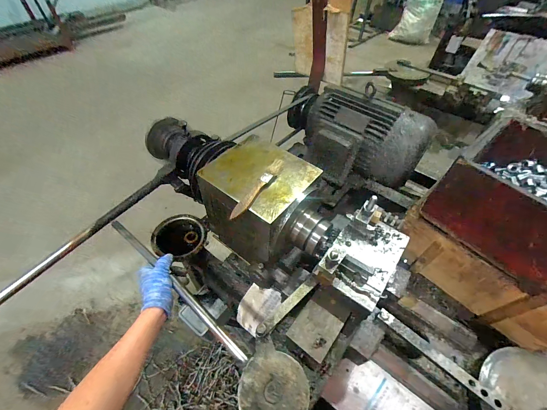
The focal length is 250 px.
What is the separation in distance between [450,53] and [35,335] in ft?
10.958

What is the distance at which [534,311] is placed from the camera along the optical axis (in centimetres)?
47.8

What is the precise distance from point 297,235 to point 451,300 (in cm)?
45.3

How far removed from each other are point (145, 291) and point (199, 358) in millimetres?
842

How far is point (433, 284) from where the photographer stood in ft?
2.068

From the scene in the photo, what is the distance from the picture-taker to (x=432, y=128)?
596 millimetres

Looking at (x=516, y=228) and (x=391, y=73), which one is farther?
(x=391, y=73)

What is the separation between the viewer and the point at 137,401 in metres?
1.037

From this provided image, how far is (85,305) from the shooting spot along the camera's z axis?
1322 mm

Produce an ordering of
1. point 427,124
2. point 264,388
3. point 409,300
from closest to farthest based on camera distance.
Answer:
point 264,388
point 409,300
point 427,124

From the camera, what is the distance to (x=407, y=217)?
1.938 ft

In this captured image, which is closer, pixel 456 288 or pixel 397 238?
pixel 397 238

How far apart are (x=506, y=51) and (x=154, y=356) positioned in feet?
10.354

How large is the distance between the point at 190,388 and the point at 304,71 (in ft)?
4.377

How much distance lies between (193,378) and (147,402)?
0.203 metres

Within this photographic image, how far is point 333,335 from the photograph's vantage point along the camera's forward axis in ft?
1.361

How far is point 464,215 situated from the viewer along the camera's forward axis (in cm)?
50.4

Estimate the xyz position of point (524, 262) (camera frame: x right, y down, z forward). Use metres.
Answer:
(0.444, 0.101, 0.450)

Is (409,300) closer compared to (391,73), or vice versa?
(409,300)

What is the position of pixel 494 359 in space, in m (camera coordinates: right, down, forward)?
(0.365, 0.256, 0.420)

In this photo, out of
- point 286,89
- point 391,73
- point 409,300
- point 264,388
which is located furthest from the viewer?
point 286,89

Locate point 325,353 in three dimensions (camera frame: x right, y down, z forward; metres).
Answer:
(0.082, 0.233, 0.399)

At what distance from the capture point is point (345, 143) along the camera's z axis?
0.599m
